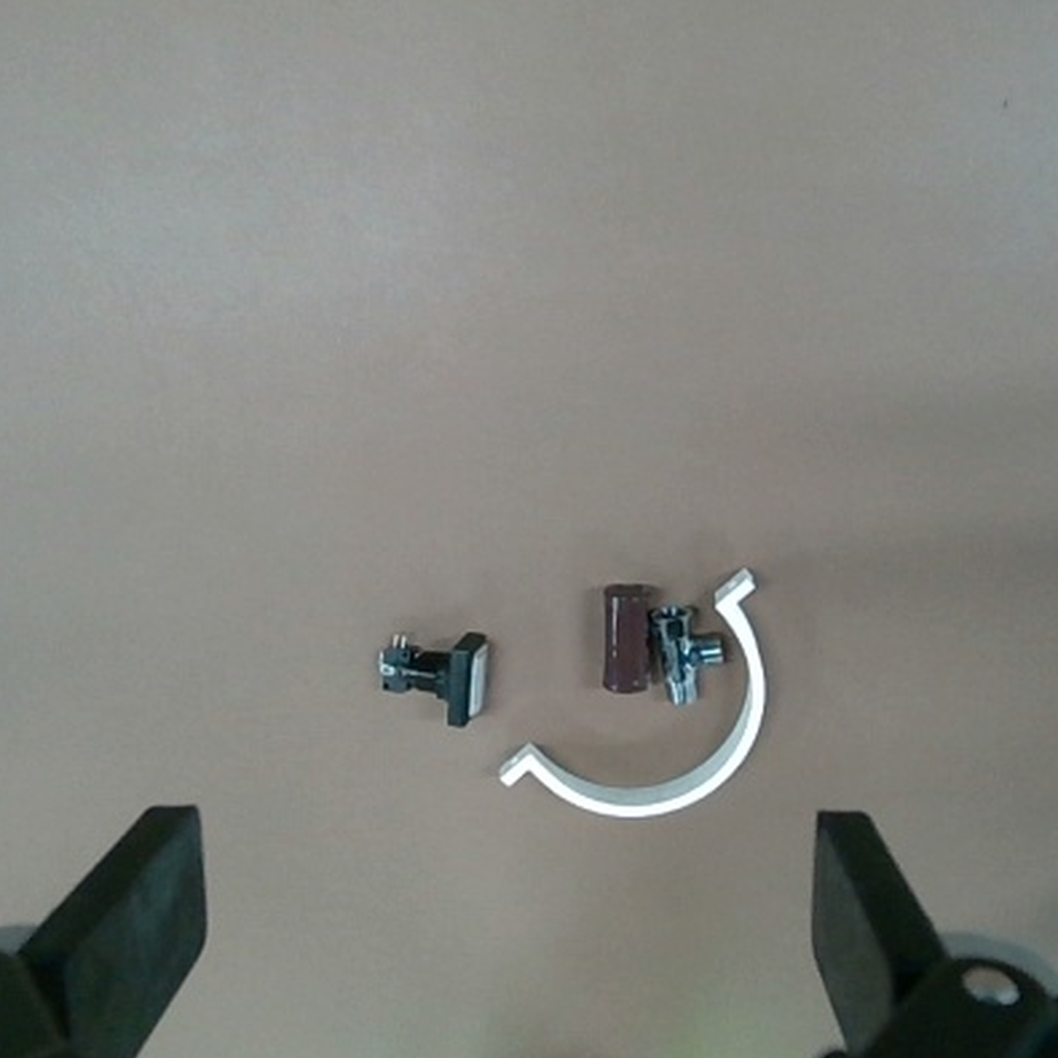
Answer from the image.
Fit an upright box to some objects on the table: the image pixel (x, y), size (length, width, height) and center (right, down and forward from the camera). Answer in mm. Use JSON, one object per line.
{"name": "white curved plastic strip", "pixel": [676, 794], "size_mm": [193, 95, 23], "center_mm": [84, 121, 644]}

